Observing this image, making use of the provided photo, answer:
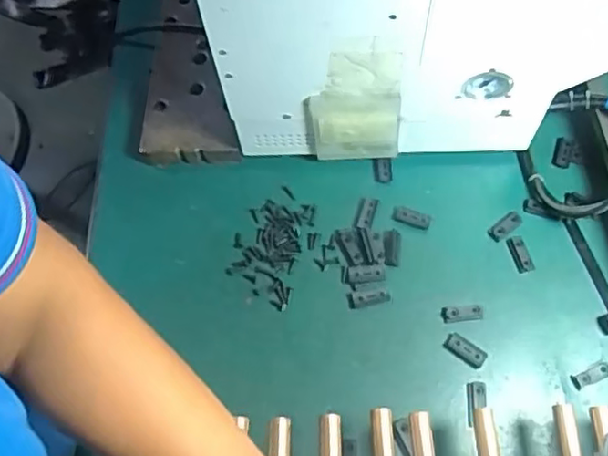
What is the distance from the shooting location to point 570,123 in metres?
0.62

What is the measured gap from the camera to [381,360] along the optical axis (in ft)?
1.87

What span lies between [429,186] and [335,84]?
17.1 centimetres

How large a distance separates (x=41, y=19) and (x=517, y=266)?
1829mm

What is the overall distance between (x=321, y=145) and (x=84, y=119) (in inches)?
52.52

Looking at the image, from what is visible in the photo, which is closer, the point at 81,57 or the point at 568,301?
the point at 568,301

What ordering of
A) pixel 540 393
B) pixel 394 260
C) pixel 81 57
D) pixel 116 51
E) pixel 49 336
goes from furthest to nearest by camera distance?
1. pixel 81 57
2. pixel 116 51
3. pixel 394 260
4. pixel 540 393
5. pixel 49 336

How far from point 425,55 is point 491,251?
0.727 feet

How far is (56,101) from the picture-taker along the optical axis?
1805mm

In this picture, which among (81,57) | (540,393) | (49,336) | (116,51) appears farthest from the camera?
(81,57)

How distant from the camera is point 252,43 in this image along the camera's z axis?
477 millimetres

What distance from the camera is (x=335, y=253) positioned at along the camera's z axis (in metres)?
0.61

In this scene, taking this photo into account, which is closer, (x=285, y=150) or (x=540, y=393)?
(x=540, y=393)

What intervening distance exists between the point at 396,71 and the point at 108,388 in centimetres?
32.0

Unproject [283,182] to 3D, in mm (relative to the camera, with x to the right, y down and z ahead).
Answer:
(-21, -48, 648)

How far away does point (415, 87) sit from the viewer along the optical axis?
530mm

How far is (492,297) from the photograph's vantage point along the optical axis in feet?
1.92

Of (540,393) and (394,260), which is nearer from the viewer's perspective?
(540,393)

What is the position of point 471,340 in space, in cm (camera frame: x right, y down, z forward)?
(15.5, 10.2, 56.9)

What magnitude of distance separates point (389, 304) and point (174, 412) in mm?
260

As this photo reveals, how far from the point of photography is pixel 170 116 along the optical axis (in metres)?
0.67

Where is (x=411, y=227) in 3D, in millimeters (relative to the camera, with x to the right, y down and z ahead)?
(110, -1, 621)

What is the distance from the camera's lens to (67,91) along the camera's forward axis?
1.79 metres
